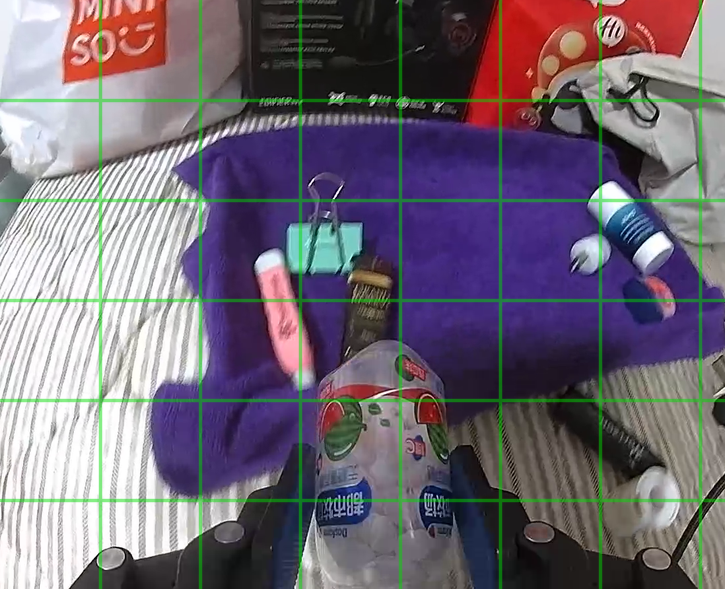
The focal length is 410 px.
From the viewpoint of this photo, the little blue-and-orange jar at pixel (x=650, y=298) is 8.8 inches away.
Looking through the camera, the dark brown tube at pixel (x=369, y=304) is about 7.9 inches away.
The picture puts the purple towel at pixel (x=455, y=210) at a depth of 11.0 inches.
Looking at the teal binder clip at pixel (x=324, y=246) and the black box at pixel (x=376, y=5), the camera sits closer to the teal binder clip.
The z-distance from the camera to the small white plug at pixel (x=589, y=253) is 9.6 inches.
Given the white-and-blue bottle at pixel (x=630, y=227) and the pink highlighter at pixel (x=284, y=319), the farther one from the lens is the white-and-blue bottle.
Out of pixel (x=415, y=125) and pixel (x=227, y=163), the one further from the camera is pixel (x=415, y=125).
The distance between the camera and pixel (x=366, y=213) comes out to 10.5 inches.
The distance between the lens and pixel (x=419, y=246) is 9.9 inches.
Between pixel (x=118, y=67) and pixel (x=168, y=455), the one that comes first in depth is pixel (x=168, y=455).
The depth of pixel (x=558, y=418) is 7.3 inches.
